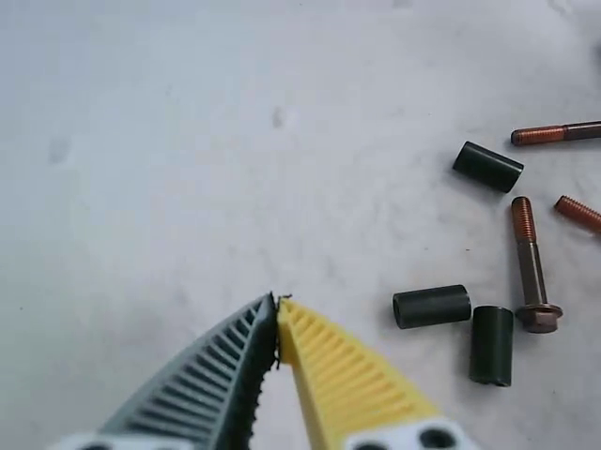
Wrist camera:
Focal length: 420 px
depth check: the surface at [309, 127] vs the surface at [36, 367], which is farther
The surface at [309, 127].
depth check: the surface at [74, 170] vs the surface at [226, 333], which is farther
The surface at [74, 170].
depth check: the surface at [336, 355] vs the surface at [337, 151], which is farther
The surface at [337, 151].
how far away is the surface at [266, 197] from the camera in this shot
252 millimeters.
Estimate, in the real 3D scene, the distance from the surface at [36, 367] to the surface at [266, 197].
149 millimeters.
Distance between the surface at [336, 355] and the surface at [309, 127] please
193 millimeters.
